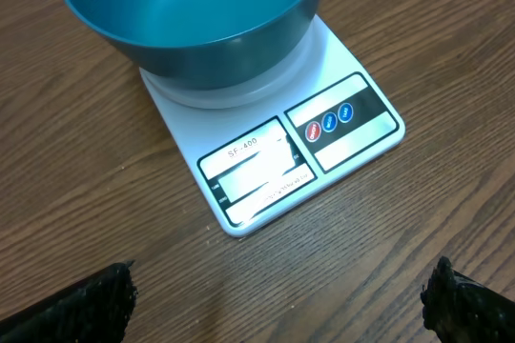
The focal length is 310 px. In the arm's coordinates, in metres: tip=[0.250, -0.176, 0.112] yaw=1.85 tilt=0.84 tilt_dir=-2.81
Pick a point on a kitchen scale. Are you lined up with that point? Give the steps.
Kitchen scale: at (277, 133)
Spot straight below the gripper: (293, 289)
Gap right in the image: about -0.012 m
Gap up in the image: about 0.106 m
Image right, in the arm's axes = (cos(yaw), sin(yaw)) = (cos(1.85), sin(1.85)) = (-0.276, 0.961)
Image up, in the arm's axes = (-sin(yaw), cos(yaw)) = (-0.961, -0.276)
Move = gap right * image right + gap up * image up = -0.012 * (-0.276, 0.961) + 0.106 * (-0.961, -0.276) = (-0.099, -0.041) m
Target = tip + move = (0.250, -0.176) + (-0.099, -0.041) = (0.151, -0.217) m
Length of the move = sqrt((-0.099)^2 + (-0.041)^2) = 0.107 m
Lined up (within 0.02 m)? 0.107 >= 0.02, so no
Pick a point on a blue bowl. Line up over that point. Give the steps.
Blue bowl: at (206, 43)
Spot straight below the gripper: (293, 289)
Gap right in the image: about -0.041 m
Gap up in the image: about 0.112 m
Image right, in the arm's axes = (cos(yaw), sin(yaw)) = (cos(1.85), sin(1.85)) = (-0.276, 0.961)
Image up, in the arm's axes = (-sin(yaw), cos(yaw)) = (-0.961, -0.276)
Move = gap right * image right + gap up * image up = -0.041 * (-0.276, 0.961) + 0.112 * (-0.961, -0.276) = (-0.096, -0.070) m
Target = tip + move = (0.250, -0.176) + (-0.096, -0.070) = (0.154, -0.246) m
Length of the move = sqrt((-0.096)^2 + (-0.070)^2) = 0.119 m
Lined up already (within 0.02 m)? 0.119 >= 0.02, so no
